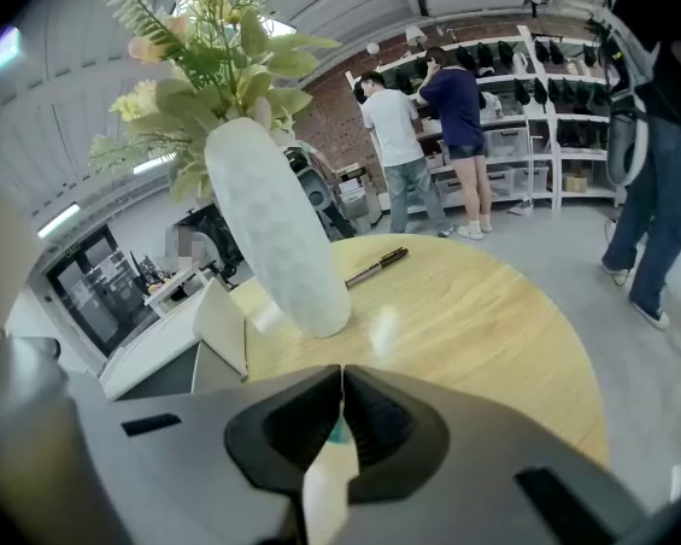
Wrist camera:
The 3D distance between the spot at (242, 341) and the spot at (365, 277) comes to 7.2 inches.
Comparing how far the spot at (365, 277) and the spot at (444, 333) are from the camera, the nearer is the spot at (444, 333).
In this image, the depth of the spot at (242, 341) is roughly 8.3 inches.
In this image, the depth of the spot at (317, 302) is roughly 6.0 inches.
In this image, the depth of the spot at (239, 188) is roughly 4.4 inches.
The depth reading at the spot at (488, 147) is 53.5 inches.
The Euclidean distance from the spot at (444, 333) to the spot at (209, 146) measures 9.1 inches.
